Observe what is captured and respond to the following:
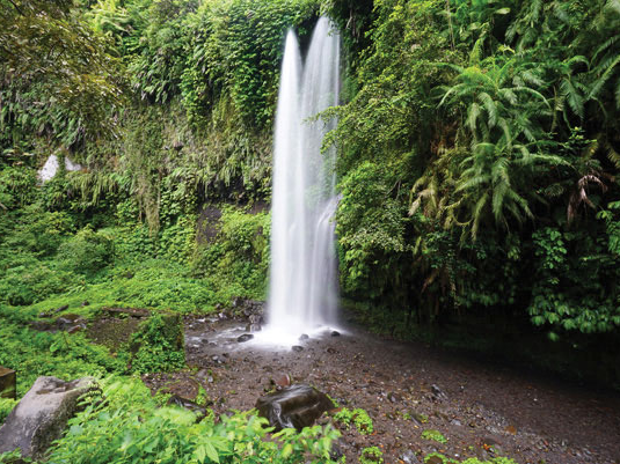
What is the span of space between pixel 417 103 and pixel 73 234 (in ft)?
51.9

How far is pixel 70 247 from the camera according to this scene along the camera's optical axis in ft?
37.5

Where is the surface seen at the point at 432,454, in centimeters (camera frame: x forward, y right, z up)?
(317, 136, -245)

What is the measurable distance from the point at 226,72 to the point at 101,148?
28.0ft

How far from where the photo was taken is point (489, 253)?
4801 mm

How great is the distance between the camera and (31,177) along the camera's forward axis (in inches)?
579

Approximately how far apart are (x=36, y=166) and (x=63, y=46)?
1459cm

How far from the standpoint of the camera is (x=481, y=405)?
4.11 m

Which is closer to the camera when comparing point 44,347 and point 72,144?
point 44,347

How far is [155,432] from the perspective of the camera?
4.93 feet

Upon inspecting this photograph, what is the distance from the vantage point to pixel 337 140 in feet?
19.6

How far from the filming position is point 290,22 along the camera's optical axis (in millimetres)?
10092

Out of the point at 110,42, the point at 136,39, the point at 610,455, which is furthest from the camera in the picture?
the point at 136,39

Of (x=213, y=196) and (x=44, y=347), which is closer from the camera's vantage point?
(x=44, y=347)

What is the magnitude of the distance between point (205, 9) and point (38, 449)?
14378 millimetres

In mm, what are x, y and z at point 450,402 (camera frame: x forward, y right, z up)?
(4198, 2055, -2490)

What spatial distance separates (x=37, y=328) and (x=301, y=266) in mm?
5764

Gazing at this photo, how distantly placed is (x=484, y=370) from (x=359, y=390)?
2457 mm

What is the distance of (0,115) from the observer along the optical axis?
50.6 ft

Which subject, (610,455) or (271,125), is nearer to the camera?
(610,455)

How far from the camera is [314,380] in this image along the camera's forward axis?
477 centimetres

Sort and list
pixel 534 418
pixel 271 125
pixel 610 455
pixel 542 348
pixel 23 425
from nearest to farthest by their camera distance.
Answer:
pixel 23 425 < pixel 610 455 < pixel 534 418 < pixel 542 348 < pixel 271 125

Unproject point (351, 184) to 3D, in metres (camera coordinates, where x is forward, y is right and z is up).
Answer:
(5.74, 0.84, 0.94)
